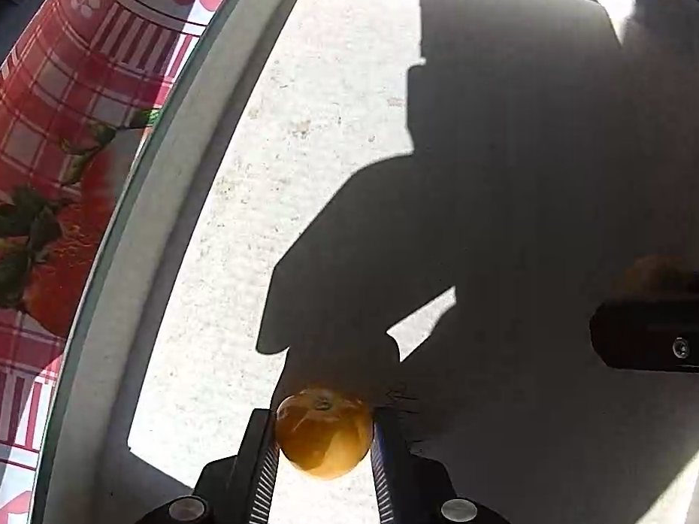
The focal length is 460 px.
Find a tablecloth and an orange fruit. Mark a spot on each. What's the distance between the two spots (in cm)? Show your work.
Tablecloth: at (19, 106), depth ≈ 11.5 cm
Orange fruit: at (322, 431), depth ≈ 10.8 cm
Offset in the image plane ≈ 13.4 cm
Depth offset = 11.5 - 10.8 = 0.7 cm
Straight-line distance = √(offset in the image plane² + depth offset²) = √(13.4² + 0.7²) = 13.4 cm
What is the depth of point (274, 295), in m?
0.137
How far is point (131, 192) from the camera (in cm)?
11.4
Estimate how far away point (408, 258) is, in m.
0.137
